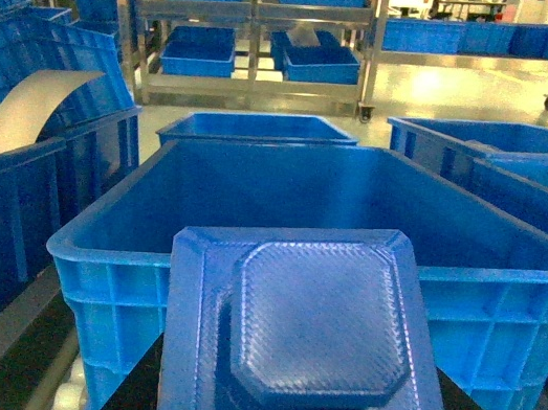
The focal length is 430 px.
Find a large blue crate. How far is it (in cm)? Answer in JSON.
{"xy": [276, 124], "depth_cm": 102.6}
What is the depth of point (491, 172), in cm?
54.0
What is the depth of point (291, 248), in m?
0.066
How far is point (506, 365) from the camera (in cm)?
25.4
